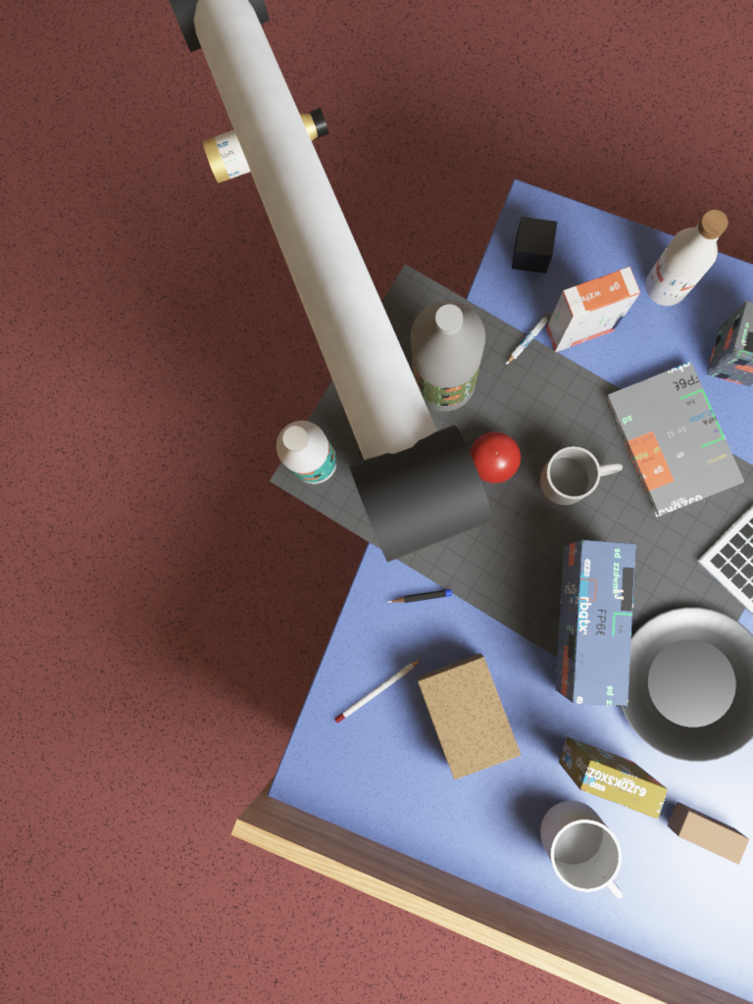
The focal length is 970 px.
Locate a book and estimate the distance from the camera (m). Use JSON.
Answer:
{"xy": [674, 439], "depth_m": 1.321}

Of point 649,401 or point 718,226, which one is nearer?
point 718,226

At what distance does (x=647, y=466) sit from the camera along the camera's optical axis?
1.320m

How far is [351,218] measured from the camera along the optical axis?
6.645 ft

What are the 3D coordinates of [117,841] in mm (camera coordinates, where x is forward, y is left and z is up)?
(1925, 516, -676)

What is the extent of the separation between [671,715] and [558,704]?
0.493ft

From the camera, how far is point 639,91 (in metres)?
2.019

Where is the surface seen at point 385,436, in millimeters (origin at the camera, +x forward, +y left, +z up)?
(625, -6, 42)

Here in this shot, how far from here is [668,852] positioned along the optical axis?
1.292 m

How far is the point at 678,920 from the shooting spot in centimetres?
128.3

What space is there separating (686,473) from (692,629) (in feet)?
0.697

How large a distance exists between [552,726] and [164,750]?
0.930m

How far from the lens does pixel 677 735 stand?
1.294 meters

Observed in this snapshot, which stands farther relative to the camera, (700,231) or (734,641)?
(734,641)

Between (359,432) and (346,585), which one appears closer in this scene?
(359,432)

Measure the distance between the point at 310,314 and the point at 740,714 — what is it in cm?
91.0

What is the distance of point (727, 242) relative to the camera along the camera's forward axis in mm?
1978

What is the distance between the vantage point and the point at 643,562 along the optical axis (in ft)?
4.359
